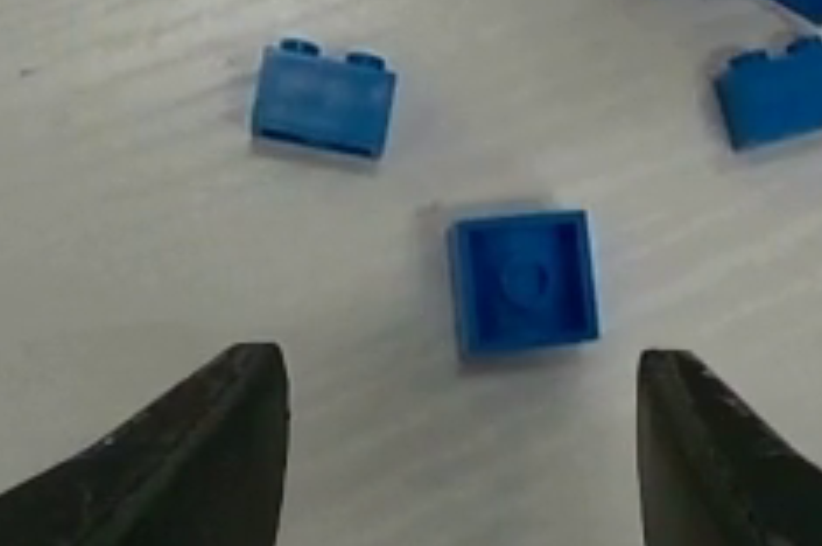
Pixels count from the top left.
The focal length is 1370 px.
### depth of the blue brick at (519, 271)
(1) 4 centimetres (2) 9 centimetres (3) 32 centimetres (4) 17 centimetres
4

